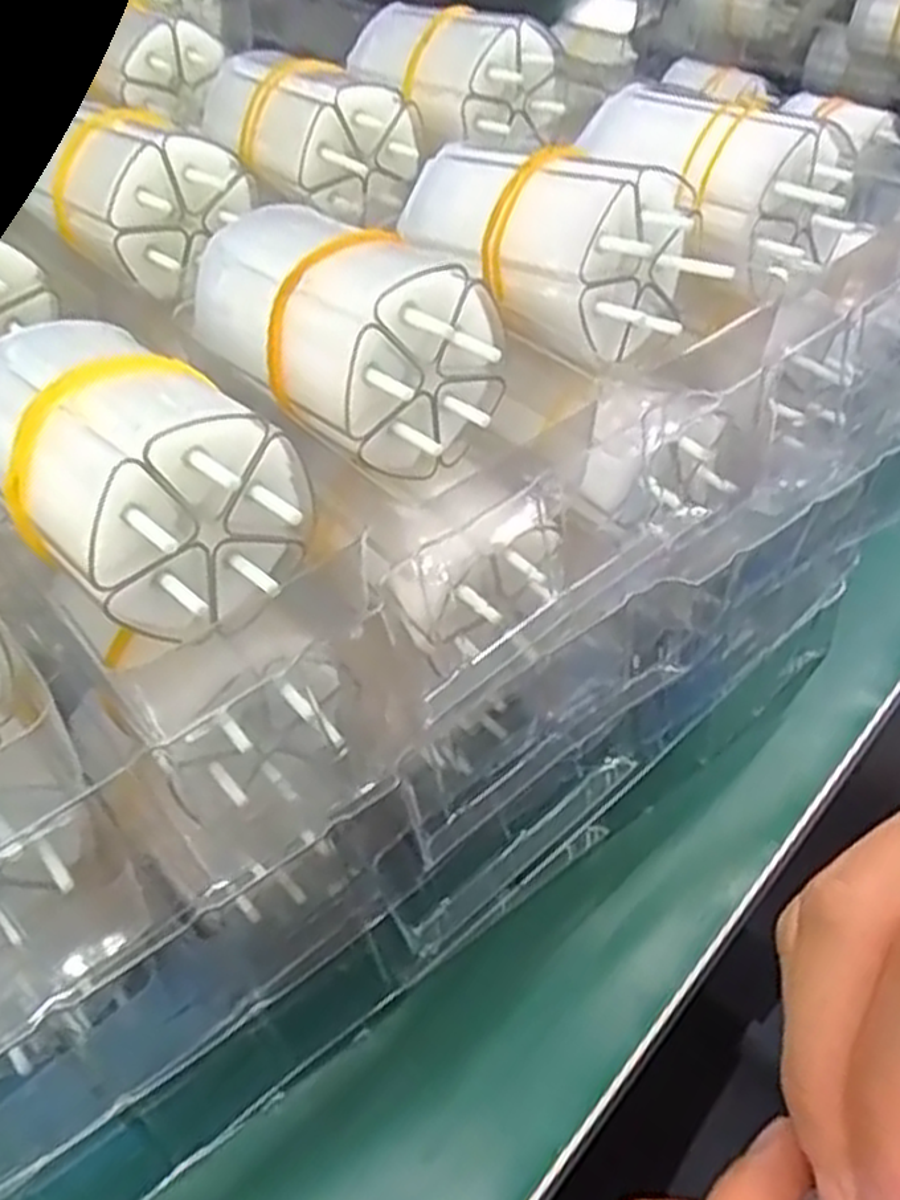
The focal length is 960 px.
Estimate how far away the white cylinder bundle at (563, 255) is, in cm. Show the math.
Opposite edges: (398, 217), (731, 296)
True span ≈ 7.2 cm
Apparent span = √((731 − 398)² + (296 − 217)²) = 342 px
Depth = focal length × true span / apparent span = 960 × 7.2 / 342 = 20.2 cm
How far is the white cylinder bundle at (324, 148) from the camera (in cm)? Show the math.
Opposite edges: (208, 86), (417, 176)
True span ≈ 6.0 cm
Apparent span = √((417 − 208)² + (176 − 86)²) = 228 px
Depth = focal length × true span / apparent span = 960 × 6.0 / 228 = 25.3 cm
